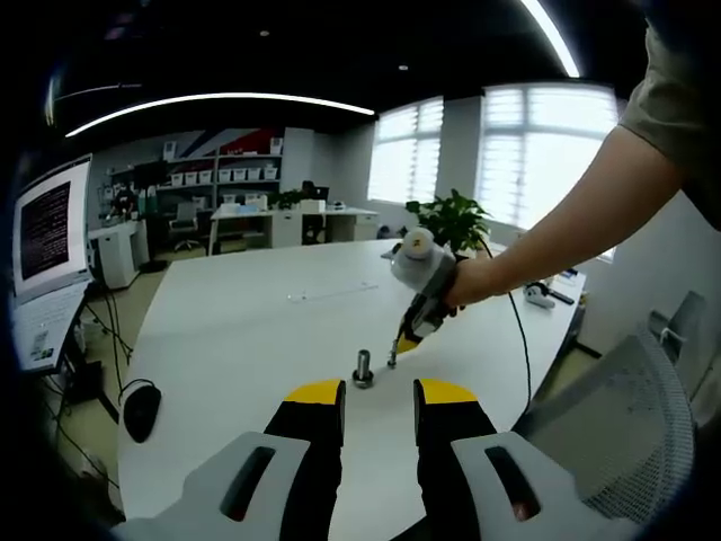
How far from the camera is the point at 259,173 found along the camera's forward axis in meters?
4.746

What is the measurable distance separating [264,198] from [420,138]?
263.6cm

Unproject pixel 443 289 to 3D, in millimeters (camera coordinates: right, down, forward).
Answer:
(86, 19, 308)

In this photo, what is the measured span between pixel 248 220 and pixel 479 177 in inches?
172.60

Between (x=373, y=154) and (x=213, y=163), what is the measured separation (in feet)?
12.253

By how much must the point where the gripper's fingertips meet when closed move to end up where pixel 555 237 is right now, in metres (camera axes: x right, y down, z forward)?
(0.199, -0.092, 0.083)

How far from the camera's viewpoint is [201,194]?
4073mm

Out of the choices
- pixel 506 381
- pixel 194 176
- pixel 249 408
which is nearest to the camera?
pixel 249 408

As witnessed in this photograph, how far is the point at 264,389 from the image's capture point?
0.327 metres

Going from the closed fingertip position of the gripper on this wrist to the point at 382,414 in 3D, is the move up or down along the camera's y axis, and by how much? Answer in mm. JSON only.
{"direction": "down", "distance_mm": 160}

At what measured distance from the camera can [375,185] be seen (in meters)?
4.520

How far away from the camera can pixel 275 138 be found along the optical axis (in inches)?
188.38

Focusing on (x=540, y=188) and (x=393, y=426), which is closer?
(x=393, y=426)

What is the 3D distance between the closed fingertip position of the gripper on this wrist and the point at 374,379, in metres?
0.299

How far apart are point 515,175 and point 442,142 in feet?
3.948

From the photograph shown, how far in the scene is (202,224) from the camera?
4214 millimetres

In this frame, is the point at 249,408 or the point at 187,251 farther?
the point at 187,251

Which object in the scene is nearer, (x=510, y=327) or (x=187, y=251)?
(x=510, y=327)

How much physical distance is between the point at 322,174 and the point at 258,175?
5.573 feet

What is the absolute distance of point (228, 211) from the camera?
9.305ft

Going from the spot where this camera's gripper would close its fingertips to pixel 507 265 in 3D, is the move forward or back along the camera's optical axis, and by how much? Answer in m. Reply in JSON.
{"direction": "forward", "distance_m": 0.133}

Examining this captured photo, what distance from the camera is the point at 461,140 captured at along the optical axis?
2591mm

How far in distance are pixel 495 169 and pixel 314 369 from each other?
2.811m

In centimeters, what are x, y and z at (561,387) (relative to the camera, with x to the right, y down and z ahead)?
(139.4, 85.1, 125.4)

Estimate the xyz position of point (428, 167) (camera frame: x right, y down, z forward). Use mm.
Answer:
(779, -1656, 3349)

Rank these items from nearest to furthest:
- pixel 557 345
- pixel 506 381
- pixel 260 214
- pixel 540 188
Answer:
pixel 506 381, pixel 557 345, pixel 540 188, pixel 260 214

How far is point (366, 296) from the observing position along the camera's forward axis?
0.717 metres
